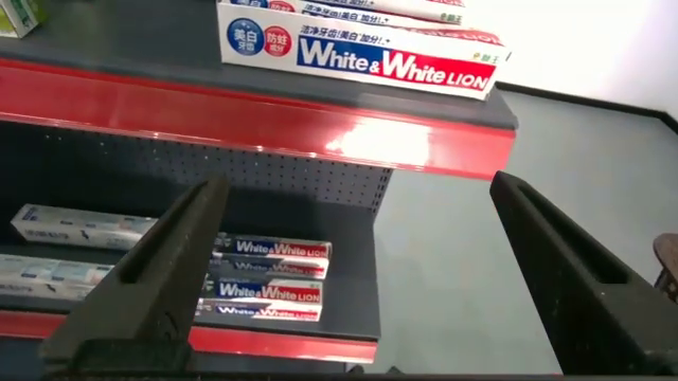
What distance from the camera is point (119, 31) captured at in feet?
0.895

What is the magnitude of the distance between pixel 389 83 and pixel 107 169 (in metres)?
0.665

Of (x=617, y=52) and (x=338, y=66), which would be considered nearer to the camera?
(x=338, y=66)

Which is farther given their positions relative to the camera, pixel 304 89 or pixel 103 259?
pixel 103 259

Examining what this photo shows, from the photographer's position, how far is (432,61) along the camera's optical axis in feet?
0.934

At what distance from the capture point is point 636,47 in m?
2.560

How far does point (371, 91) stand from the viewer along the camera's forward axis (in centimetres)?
28.7

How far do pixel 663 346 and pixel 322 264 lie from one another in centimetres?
59.0

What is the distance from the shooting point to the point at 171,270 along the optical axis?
8.1 centimetres

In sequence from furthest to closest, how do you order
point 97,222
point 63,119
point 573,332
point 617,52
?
point 617,52 > point 97,222 > point 63,119 > point 573,332

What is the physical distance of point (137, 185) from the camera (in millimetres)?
702

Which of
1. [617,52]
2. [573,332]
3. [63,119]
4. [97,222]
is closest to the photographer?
[573,332]

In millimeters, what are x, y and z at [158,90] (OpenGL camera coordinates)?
(-125, 69, -245)

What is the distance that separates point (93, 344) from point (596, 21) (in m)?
3.565

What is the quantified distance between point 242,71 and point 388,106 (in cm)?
11.8

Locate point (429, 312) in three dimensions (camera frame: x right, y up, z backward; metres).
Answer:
(0.361, -0.478, -1.315)

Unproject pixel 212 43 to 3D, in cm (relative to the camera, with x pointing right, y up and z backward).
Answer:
(-10.2, 12.0, -28.7)

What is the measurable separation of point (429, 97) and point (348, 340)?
0.445 meters

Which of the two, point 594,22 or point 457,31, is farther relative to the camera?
point 594,22

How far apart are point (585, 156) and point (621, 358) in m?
2.734

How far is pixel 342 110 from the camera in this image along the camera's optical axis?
269 mm

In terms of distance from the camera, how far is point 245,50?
10.46 inches

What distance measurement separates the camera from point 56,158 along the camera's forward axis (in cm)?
70.4
